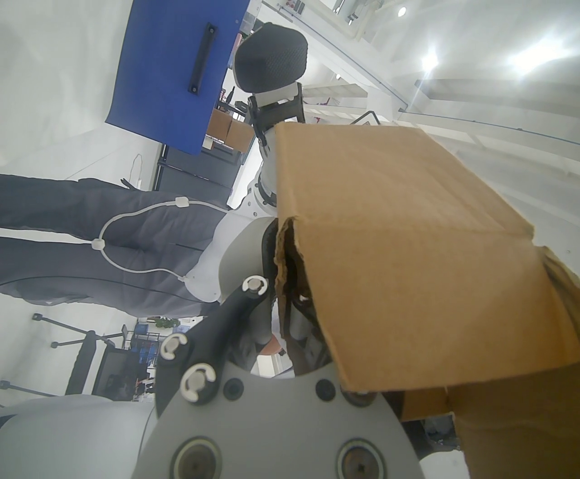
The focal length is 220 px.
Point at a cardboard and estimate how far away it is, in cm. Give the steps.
Location: (236, 135)
Edges: (223, 143), (236, 120)
Apparent size = √((236 − 223)² + (143 − 120)²) = 26 px
True size ≈ 8.1 cm
Depth = focal length × true size ÷ apparent size = 220 × 8.1 ÷ 26 = 68.5 cm
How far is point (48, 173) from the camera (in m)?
1.166
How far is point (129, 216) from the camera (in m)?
0.723
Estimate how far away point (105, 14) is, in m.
0.269
